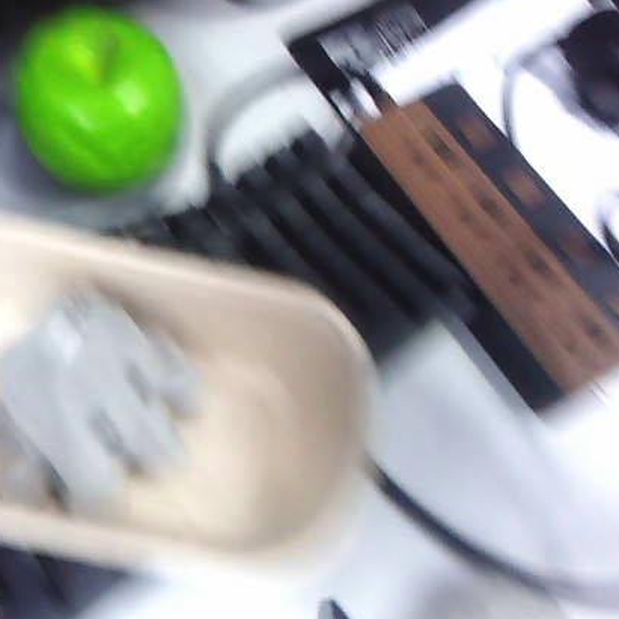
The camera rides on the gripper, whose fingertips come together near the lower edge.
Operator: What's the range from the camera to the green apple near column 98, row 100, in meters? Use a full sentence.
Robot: Relative to the camera, the green apple near column 98, row 100 sits at a depth of 0.305 metres.
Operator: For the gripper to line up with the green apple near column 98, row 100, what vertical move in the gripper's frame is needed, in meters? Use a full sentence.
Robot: Aligning the fingers with the green apple near column 98, row 100, as seen in the wrist camera, takes a vertical move of 0.023 metres up.
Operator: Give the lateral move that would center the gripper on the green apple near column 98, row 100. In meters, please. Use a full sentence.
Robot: The lateral move that lines the hand up with the green apple near column 98, row 100 is 0.047 metres left.
